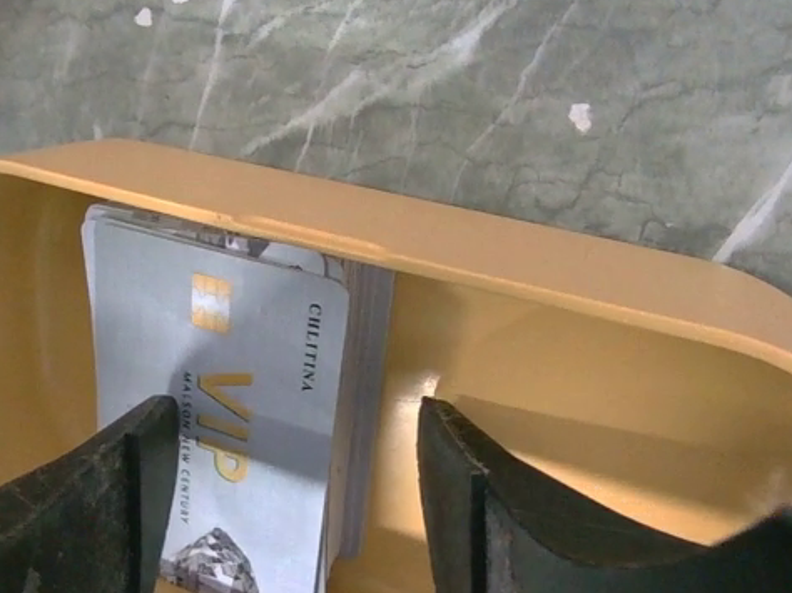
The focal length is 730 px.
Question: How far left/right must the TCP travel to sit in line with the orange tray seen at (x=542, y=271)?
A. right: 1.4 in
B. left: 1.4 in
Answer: A

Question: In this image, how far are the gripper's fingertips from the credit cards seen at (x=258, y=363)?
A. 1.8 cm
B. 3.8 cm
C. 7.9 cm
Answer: A

